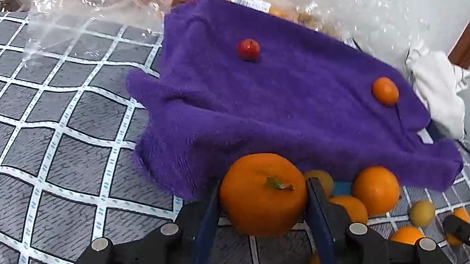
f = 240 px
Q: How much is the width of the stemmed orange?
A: 3.9 centimetres
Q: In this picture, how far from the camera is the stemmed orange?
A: 9.8 centimetres
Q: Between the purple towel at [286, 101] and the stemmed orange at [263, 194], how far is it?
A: 13.6 centimetres
